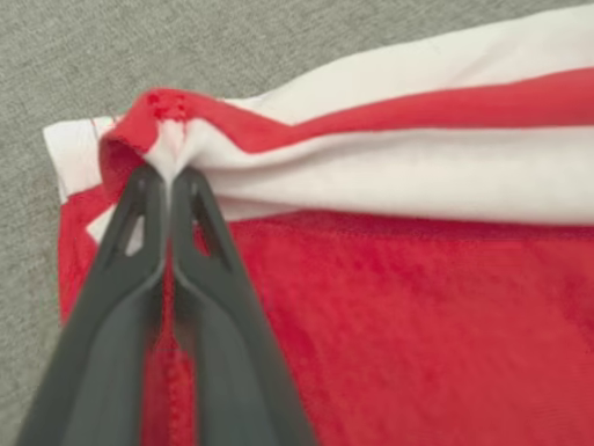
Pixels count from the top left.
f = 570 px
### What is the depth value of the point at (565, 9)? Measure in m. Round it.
It's 0.14m away.

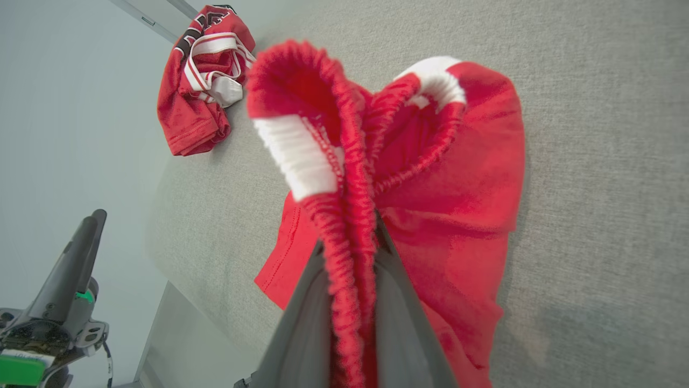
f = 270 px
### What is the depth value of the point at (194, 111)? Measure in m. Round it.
It's 0.32m away.

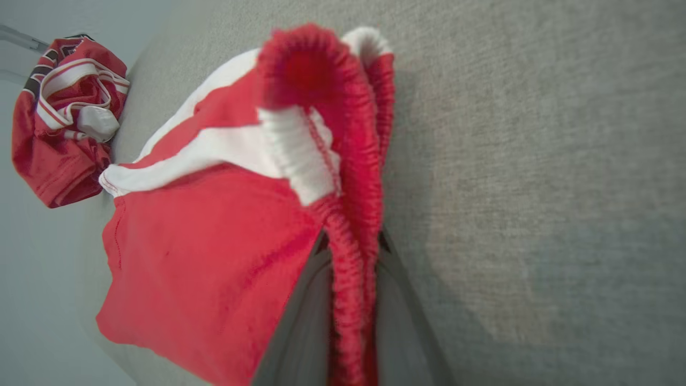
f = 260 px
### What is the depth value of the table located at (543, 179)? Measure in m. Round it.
It's 0.07m away.

